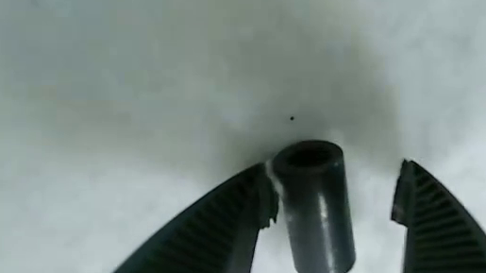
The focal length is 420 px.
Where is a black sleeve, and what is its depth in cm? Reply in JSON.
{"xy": [315, 212], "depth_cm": 12.7}
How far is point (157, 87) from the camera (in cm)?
12.3
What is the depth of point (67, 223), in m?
0.133
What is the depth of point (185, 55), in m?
0.121
